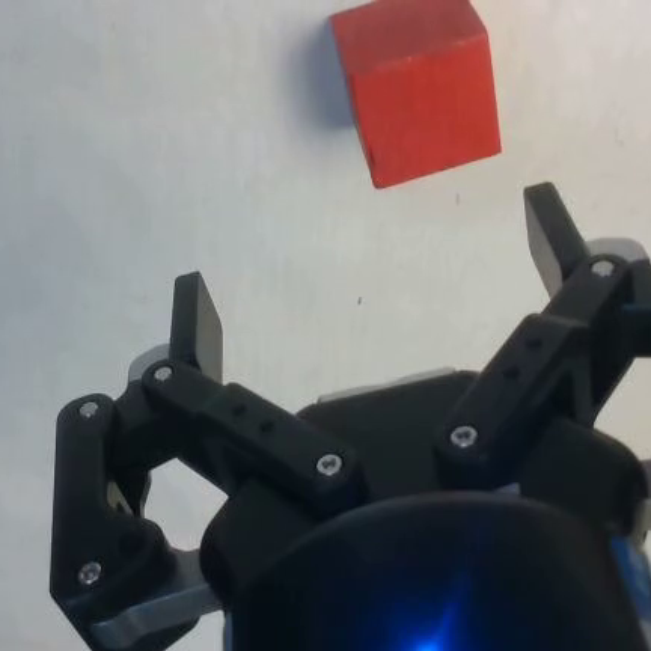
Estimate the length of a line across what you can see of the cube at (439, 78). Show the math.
Real size ≈ 4.9 cm
Opposite edges: (351, 101), (491, 66)
Apparent size = sqrt((491 - 351)^2 + (101 - 66)^2) = 144 px
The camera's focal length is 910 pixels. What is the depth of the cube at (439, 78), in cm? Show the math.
Distance from the camera = focal length * real size / apparent size = 910 * 4.9 / 144 = 31.0 cm
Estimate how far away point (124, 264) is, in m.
0.429
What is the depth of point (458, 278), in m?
0.450
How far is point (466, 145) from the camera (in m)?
0.341
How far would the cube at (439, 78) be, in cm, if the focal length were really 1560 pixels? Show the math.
Distance from the camera = focal length * real size / apparent size = 1560 * 4.9 / 144 = 53.1 cm
